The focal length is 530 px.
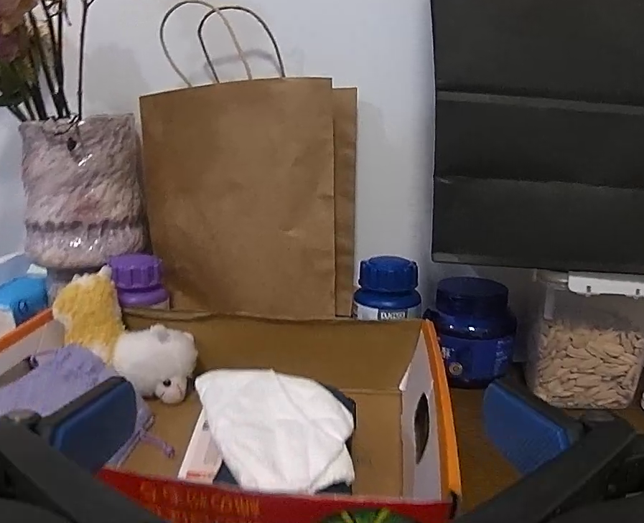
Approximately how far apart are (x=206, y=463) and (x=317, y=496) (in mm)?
111

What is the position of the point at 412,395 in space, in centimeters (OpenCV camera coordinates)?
(6.8, 10.1, 38.9)

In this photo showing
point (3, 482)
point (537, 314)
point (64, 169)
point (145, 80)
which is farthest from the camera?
point (145, 80)

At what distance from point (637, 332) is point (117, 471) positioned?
15.23 inches

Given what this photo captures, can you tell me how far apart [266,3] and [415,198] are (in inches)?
9.66

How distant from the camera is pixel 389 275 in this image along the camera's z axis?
46.1cm

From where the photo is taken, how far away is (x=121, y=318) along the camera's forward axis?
1.483 ft

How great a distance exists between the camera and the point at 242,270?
0.47 metres

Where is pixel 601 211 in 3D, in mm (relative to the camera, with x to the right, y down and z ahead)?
(204, -36, 350)

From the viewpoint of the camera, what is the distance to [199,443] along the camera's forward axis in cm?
32.4

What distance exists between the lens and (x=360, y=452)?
0.36 meters

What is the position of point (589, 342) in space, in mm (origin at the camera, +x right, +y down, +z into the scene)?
(213, 65, 385)

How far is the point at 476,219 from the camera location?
37.6 cm

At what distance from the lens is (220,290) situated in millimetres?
486

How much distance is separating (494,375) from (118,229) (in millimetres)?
376

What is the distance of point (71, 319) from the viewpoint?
1.313 ft

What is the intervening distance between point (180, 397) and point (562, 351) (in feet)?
1.02

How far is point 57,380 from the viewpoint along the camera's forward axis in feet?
1.08

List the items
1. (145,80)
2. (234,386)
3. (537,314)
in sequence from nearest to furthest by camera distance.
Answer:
1. (234,386)
2. (537,314)
3. (145,80)

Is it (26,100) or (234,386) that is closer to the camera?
(234,386)

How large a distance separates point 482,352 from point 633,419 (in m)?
0.15

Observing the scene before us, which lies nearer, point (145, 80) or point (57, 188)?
point (57, 188)

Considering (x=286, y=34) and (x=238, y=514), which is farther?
(x=286, y=34)
